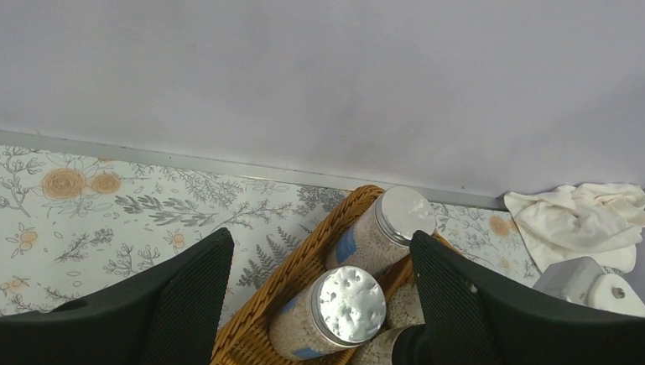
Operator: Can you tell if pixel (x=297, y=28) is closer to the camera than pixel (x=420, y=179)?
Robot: Yes
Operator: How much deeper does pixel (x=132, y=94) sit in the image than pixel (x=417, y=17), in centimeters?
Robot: About 5.6cm
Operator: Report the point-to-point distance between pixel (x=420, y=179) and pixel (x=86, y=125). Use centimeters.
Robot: About 46.3cm
